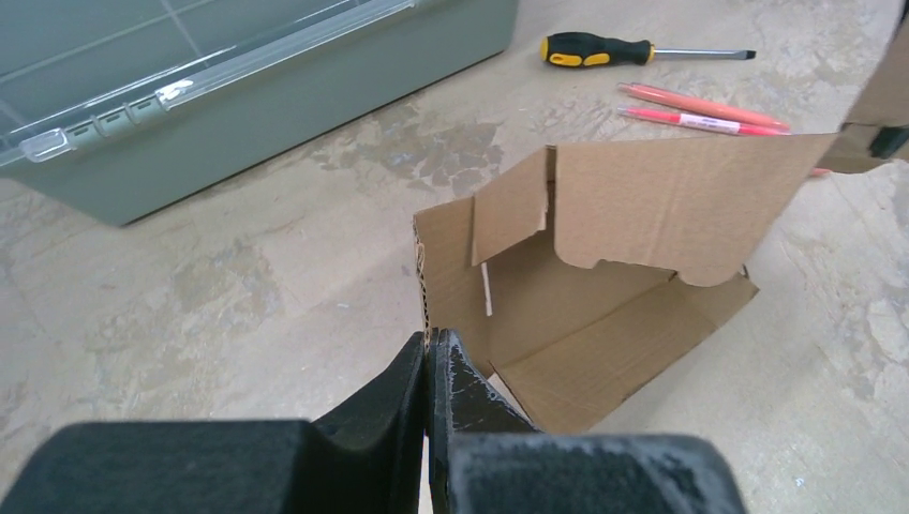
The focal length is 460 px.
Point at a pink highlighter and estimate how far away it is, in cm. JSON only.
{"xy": [693, 104], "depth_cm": 39.9}
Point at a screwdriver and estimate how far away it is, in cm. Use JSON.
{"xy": [569, 48], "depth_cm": 41.4}
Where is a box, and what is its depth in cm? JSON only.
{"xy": [569, 288], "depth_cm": 25.8}
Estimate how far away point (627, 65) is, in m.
0.43
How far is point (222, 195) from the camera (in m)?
0.39
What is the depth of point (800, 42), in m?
0.44
